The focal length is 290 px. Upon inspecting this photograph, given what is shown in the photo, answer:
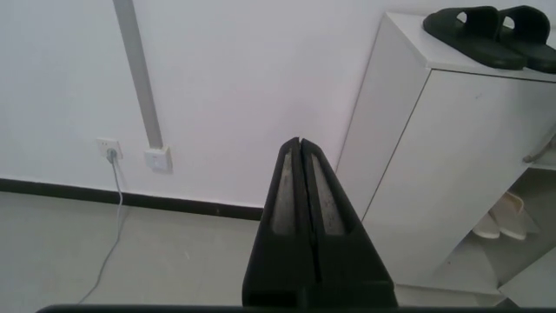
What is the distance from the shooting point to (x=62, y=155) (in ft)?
2.91

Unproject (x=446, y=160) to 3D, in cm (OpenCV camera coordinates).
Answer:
(27.1, 0.2, 45.7)

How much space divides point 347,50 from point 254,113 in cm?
26.6

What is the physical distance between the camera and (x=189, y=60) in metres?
0.66

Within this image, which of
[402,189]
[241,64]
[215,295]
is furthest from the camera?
[215,295]

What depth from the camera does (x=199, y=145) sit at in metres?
0.81

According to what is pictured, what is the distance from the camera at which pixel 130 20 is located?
1.979 ft

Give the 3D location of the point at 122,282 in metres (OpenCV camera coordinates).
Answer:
(-0.450, 0.356, 0.827)

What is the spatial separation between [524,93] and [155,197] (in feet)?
3.17

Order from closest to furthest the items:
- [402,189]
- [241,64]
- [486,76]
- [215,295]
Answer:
1. [486,76]
2. [402,189]
3. [241,64]
4. [215,295]

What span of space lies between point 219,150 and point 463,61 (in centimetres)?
61.6

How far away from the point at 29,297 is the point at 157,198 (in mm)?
412

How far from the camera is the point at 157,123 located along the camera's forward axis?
77.0cm

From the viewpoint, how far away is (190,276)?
849 mm

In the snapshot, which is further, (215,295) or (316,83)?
(215,295)

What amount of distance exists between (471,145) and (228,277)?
0.71 metres

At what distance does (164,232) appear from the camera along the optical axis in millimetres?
942

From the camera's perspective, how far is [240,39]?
617mm

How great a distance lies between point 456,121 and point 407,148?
7.5cm

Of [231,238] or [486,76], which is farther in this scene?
[231,238]

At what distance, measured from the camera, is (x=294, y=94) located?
2.265 ft

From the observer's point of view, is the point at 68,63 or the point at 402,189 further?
the point at 68,63

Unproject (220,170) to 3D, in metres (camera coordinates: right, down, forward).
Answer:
(-0.173, 0.035, 0.871)
